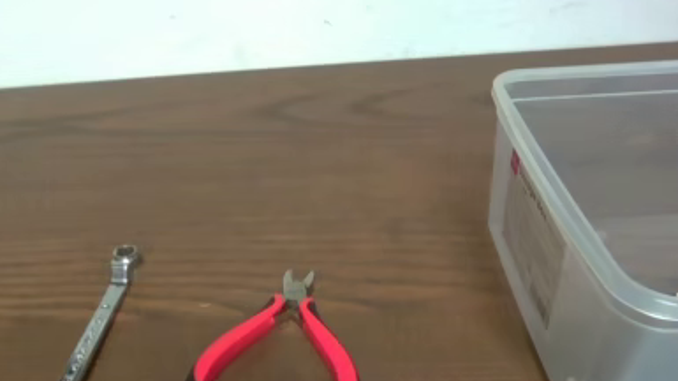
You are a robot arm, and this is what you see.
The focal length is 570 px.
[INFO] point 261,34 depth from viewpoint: 59.1 cm.
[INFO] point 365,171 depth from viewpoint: 44.7 cm.
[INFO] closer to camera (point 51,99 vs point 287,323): Point 287,323.
